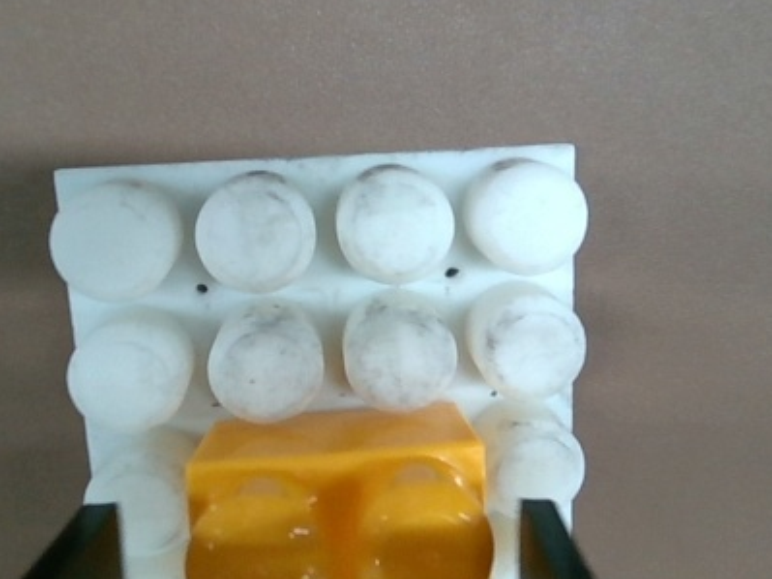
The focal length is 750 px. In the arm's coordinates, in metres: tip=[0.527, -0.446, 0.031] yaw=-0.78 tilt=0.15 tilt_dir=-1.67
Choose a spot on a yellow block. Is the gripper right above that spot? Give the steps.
Yellow block: at (335, 514)
Where the gripper would land: (322, 522)
Gap right in the picture ≈ 0.002 m
Gap up in the picture ≈ 0.009 m
Picture right, in the arm's axes = (cos(yaw), sin(yaw)) = (cos(-0.78), sin(-0.78)) = (0.711, -0.703)
Picture up, in the arm's axes = (-sin(yaw), cos(yaw)) = (0.703, 0.711)
Move = gap right × picture right + gap up × picture up = 0.002 × (0.711, -0.703) + 0.009 × (0.703, 0.711) = (0.008, 0.005) m
Target = tip + move = (0.527, -0.446) + (0.008, 0.005) = (0.535, -0.441) m
Distance to move = √(0.008² + 0.005²) = 0.009 m
Lined up (within 0.02 m)? 0.009 < 0.02, so yes
